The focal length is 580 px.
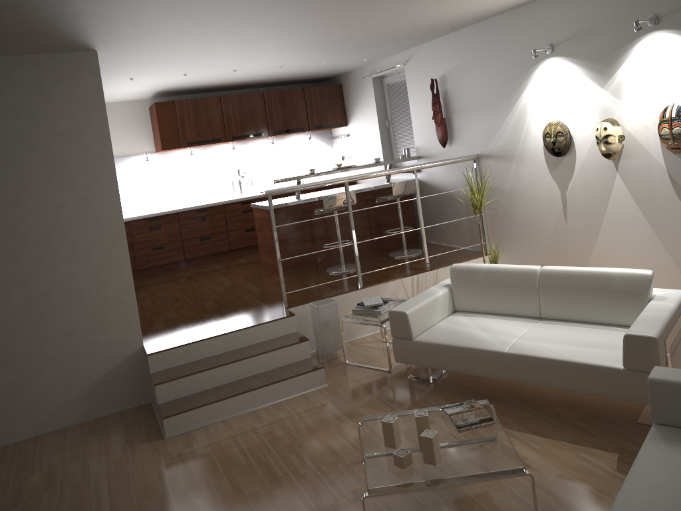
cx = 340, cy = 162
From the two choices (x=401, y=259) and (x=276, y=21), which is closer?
(x=276, y=21)

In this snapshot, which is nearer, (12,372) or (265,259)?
(12,372)

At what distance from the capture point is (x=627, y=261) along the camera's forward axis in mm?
4569

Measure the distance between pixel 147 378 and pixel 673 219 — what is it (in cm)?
416

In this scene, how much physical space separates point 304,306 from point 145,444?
173cm

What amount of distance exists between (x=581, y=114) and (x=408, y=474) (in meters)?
3.21

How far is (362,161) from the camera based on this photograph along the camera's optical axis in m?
8.48

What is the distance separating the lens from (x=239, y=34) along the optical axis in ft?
15.3

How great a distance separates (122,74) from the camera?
579cm

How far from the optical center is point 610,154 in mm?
4466

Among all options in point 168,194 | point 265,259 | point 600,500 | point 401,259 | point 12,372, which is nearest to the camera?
point 600,500

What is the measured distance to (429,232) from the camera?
710cm

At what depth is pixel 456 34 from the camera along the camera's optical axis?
20.0 feet

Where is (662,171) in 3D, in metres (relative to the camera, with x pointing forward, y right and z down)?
(4.19, 2.32, 0.07)

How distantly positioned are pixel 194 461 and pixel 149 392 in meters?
1.19

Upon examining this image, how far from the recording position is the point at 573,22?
15.4 feet

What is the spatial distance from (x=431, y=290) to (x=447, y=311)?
0.20 meters

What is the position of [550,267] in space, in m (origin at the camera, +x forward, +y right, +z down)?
(4.15, 1.50, 0.75)

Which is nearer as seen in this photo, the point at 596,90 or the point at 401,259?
the point at 596,90

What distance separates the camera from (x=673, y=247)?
420 cm

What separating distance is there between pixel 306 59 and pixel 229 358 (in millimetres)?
3426

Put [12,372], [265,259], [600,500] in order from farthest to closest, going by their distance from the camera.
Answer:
[265,259] → [12,372] → [600,500]

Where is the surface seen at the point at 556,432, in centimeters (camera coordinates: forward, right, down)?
(336, 125, 156)
